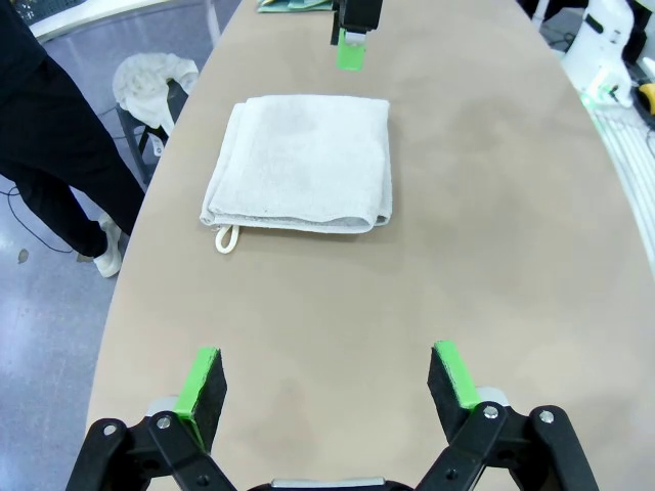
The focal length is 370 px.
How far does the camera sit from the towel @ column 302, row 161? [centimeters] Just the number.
38.2

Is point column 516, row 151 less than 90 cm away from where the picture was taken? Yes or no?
yes

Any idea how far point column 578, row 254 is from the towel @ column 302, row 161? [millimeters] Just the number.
316

